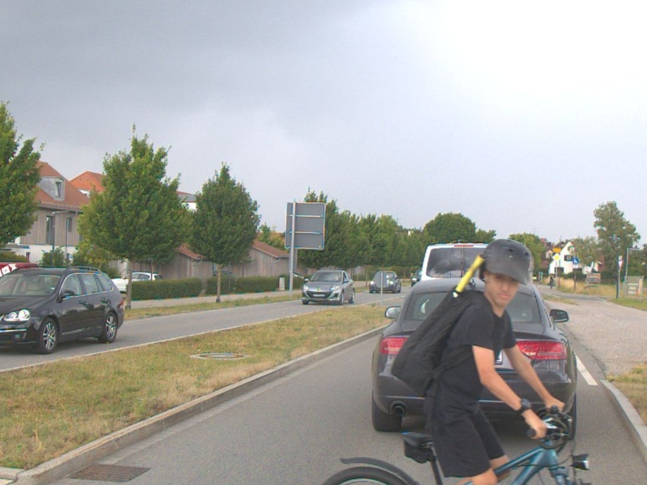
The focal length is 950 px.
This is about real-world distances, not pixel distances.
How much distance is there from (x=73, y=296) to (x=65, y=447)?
374 inches

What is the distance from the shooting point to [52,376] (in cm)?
1179

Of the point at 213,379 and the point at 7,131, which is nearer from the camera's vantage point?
the point at 213,379

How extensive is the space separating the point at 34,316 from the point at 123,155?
23734 millimetres

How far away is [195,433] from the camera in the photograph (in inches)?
341

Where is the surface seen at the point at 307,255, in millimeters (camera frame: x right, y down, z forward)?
(-1237, 929, 72102)

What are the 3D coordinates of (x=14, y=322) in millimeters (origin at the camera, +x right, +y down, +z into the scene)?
(-5196, 1274, 15603)

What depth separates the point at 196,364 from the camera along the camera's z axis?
14039 mm

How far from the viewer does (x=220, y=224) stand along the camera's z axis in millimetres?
49249

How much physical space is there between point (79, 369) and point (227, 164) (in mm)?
38486

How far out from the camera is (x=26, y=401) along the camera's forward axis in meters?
9.72

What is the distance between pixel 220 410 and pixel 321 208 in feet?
167

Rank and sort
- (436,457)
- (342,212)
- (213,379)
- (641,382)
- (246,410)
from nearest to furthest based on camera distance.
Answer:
1. (436,457)
2. (246,410)
3. (213,379)
4. (641,382)
5. (342,212)

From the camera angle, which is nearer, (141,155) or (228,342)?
(228,342)

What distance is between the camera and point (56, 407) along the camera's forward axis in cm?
953

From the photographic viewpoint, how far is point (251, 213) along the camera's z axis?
165 ft

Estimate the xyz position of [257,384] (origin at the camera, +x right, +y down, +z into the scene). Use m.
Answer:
(-0.83, 1.70, 11.88)

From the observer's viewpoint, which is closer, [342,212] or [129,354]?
[129,354]

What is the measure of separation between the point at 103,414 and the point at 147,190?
2996cm

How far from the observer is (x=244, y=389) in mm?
11352

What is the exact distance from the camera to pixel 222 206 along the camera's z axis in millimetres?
49788

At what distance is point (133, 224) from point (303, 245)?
2423cm

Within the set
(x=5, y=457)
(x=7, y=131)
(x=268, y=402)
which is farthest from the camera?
(x=7, y=131)
